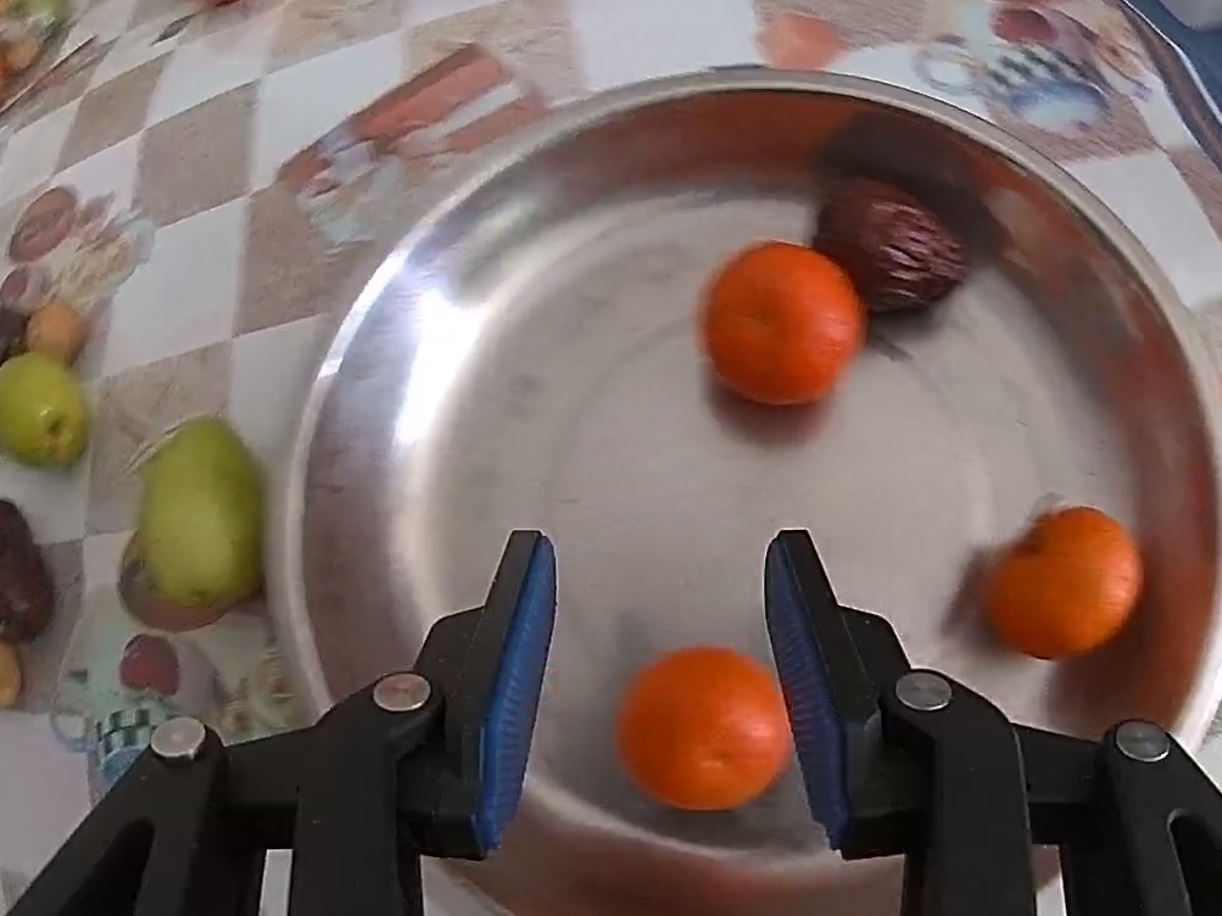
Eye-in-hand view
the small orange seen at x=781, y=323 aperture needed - 38 mm
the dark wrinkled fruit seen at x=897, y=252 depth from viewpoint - 181 mm
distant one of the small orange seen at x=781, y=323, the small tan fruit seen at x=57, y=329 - the small tan fruit
